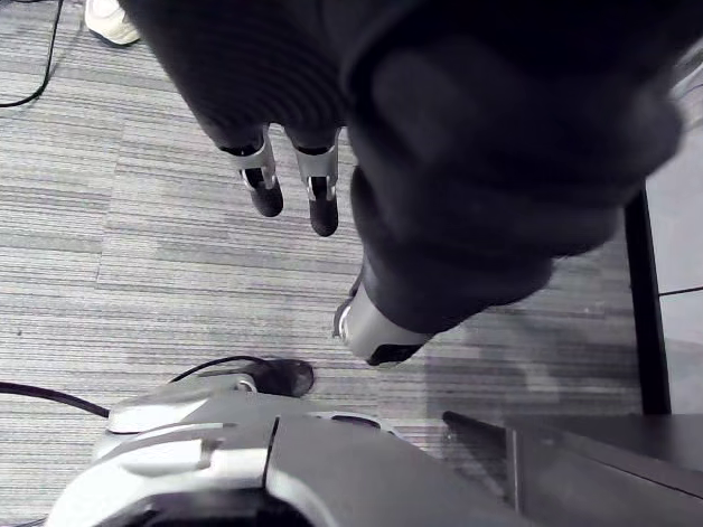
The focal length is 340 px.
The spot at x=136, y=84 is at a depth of 0.623 m.
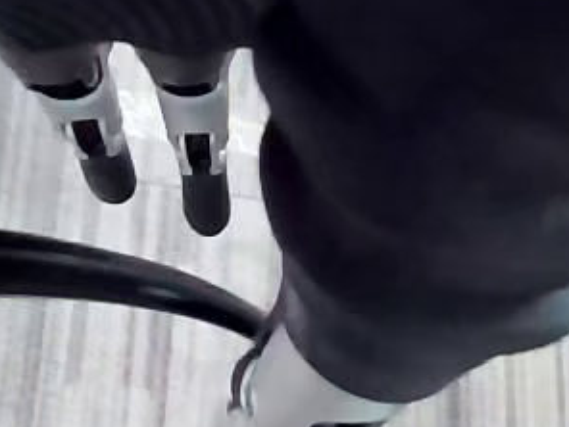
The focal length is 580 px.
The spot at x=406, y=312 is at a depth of 0.091 m.
